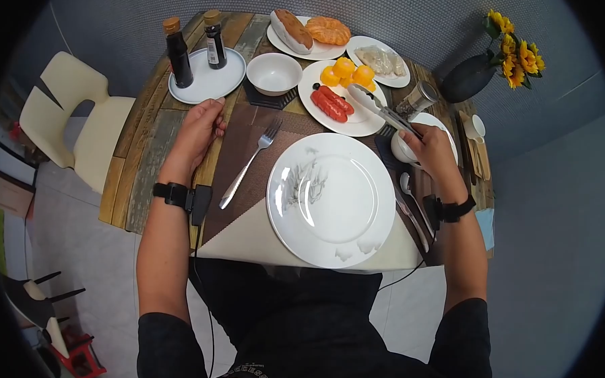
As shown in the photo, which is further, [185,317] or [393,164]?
[393,164]

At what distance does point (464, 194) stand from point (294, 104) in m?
0.38

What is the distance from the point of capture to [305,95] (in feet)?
1.37

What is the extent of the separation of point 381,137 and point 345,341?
0.44 m

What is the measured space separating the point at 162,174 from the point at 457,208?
0.48m

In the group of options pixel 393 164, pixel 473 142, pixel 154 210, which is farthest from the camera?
pixel 473 142

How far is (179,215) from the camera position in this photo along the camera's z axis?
277 millimetres

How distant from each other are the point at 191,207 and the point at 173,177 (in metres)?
0.06

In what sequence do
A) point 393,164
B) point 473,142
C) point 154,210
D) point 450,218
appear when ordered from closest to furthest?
point 154,210
point 450,218
point 393,164
point 473,142

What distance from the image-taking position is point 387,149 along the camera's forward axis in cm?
44.8

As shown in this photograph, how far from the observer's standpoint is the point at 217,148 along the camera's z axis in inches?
14.51

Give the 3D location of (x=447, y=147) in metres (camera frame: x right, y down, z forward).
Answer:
(0.256, -0.073, 0.298)

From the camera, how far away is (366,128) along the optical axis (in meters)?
0.44

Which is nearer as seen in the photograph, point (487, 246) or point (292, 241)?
point (292, 241)

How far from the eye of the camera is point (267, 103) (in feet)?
1.36

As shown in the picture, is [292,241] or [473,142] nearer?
[292,241]

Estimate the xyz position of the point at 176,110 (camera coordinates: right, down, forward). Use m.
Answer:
(-0.274, -0.170, 0.366)

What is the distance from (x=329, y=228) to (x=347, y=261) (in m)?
0.07

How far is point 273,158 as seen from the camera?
1.244ft

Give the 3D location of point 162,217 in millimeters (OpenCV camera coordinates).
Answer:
(-206, 42, 254)

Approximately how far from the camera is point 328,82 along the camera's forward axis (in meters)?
0.43

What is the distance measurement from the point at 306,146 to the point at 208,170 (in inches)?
7.52

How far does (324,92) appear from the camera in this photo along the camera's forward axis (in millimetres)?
414
